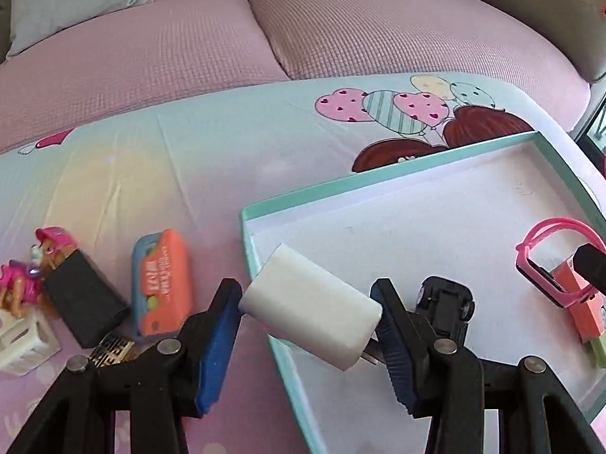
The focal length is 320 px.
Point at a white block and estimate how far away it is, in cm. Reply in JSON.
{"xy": [309, 315], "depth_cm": 9.3}
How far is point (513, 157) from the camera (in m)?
0.261
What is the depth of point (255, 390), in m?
0.159
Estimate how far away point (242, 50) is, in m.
0.416
